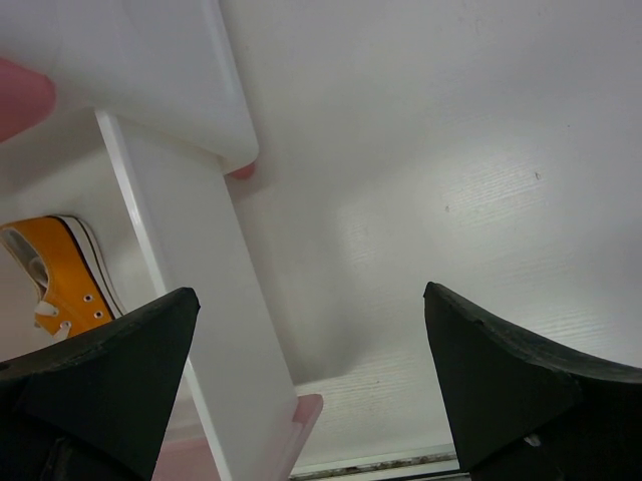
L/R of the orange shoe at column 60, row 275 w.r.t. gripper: left
